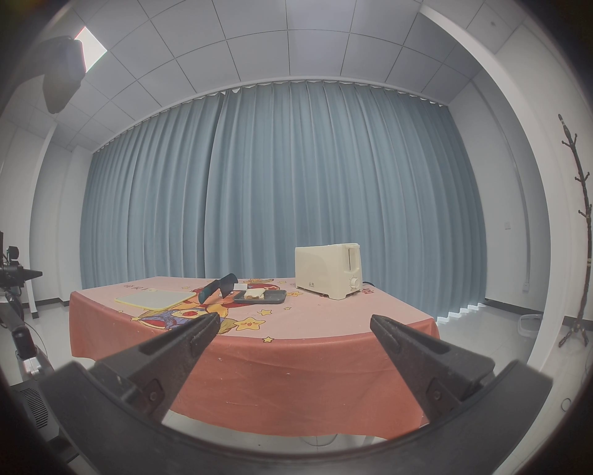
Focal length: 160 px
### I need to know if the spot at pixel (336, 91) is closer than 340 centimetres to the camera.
yep

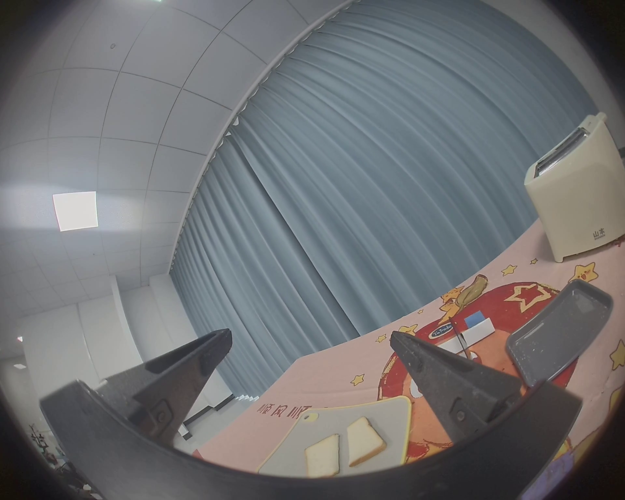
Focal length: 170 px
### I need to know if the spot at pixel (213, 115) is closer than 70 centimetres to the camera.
nope

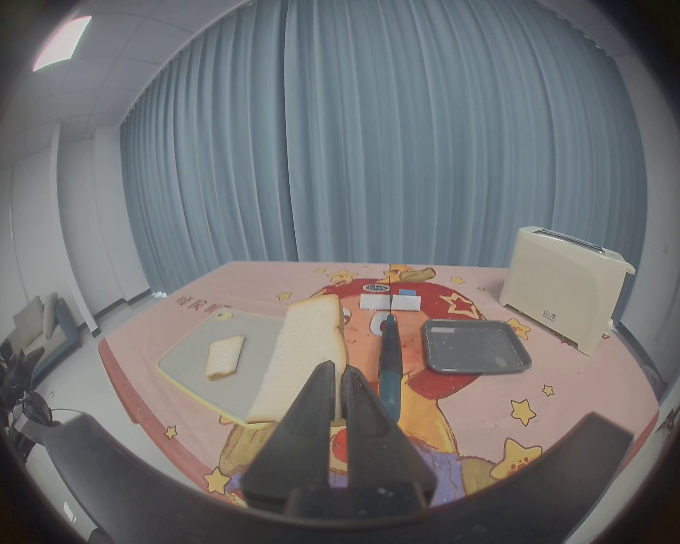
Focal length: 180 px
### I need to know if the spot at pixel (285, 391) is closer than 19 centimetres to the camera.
yep

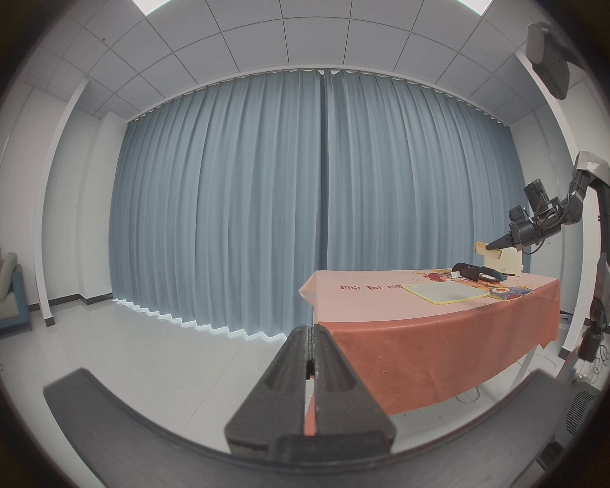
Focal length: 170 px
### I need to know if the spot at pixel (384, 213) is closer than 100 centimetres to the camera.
nope

